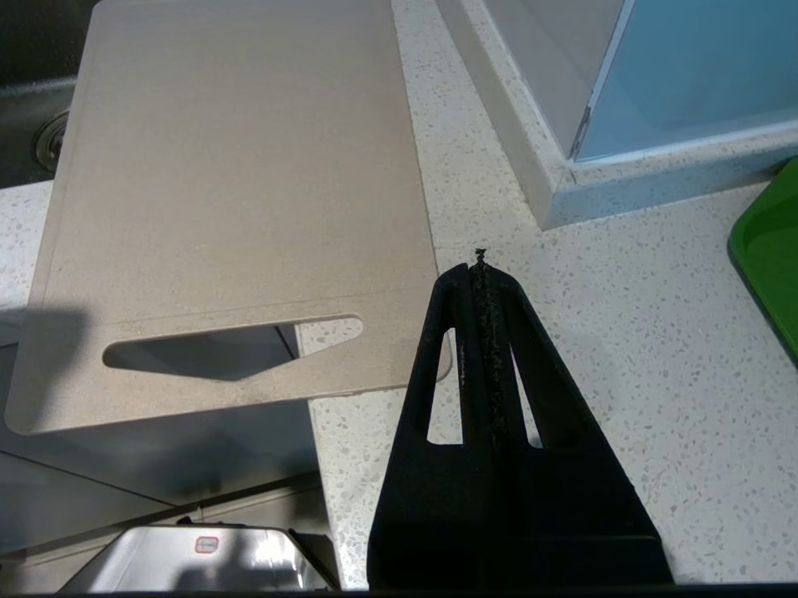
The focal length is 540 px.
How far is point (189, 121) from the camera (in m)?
0.39
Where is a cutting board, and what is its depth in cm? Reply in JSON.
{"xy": [236, 218], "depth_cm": 35.4}
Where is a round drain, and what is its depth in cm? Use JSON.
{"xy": [47, 142], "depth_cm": 66.7}
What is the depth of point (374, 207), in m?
0.36
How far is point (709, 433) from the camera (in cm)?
30.2
